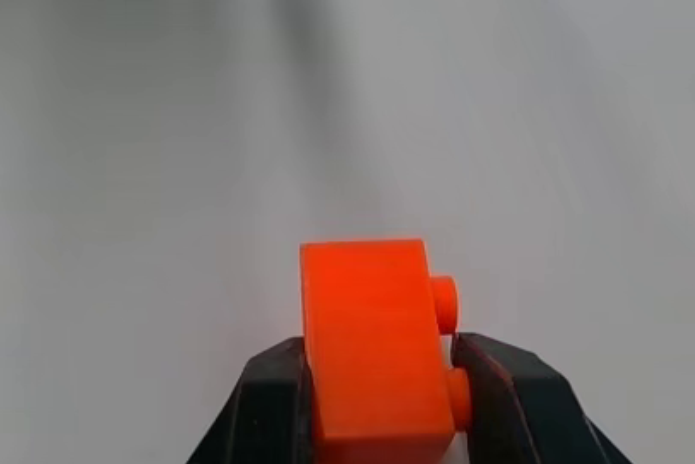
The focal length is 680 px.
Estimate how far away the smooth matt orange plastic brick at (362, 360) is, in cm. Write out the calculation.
Real size ≈ 1.8 cm
Edge pixels: (308, 366), (444, 351)
Apparent size = √((444 - 308)² + (366 - 351)²) = 137 px
Distance from the camera = focal length × real size / apparent size = 680 × 1.8 / 137 = 8.9 cm
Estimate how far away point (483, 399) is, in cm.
8.3
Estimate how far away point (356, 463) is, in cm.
9.0
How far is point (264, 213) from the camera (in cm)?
13.0
